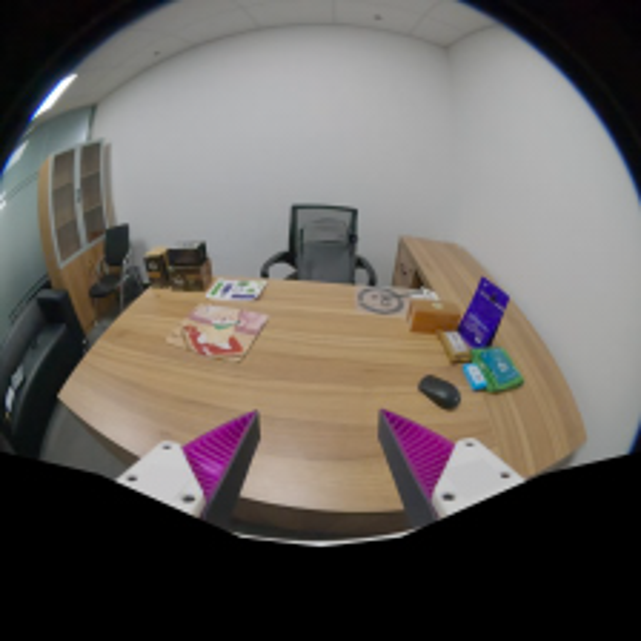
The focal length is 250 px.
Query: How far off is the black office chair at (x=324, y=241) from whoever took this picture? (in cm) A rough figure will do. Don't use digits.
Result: One hundred forty-one centimetres
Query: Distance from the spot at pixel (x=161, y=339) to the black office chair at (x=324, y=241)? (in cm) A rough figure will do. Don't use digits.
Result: One hundred five centimetres
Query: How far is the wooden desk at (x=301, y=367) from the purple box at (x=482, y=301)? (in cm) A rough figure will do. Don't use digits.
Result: Fifty-four centimetres
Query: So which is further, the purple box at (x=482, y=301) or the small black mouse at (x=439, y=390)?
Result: The purple box
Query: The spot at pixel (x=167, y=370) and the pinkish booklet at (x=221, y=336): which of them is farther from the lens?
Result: The pinkish booklet at (x=221, y=336)
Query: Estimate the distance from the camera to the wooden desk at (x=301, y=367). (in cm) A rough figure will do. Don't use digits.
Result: Fifty-eight centimetres
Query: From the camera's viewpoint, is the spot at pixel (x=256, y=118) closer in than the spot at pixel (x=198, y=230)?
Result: Yes
